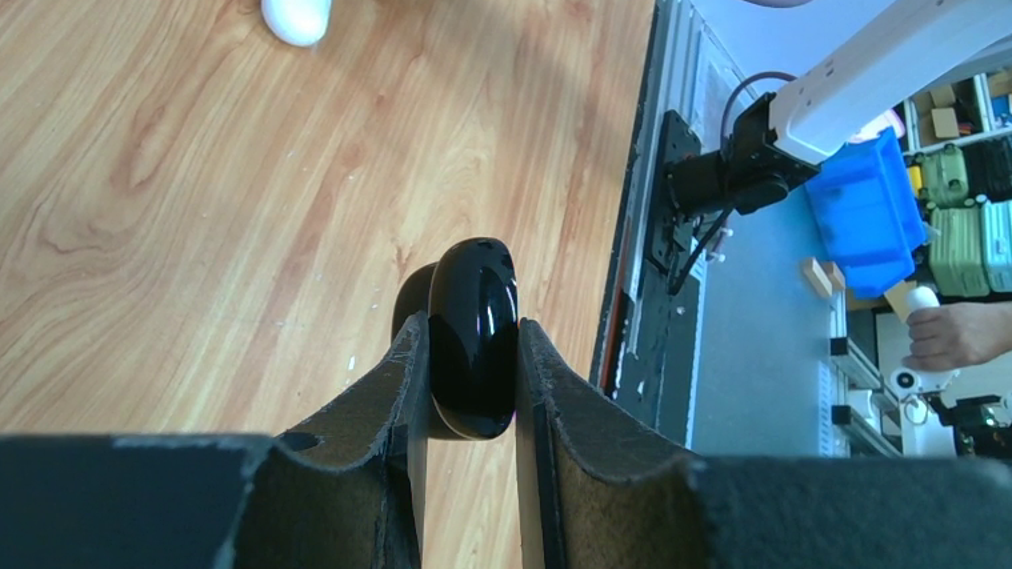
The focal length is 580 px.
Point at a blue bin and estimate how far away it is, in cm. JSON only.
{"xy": [862, 197], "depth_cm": 88.5}
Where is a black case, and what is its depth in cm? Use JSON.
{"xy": [996, 177], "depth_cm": 340.5}
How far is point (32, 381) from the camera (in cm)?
24.1
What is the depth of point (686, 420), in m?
0.573
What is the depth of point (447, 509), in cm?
37.0
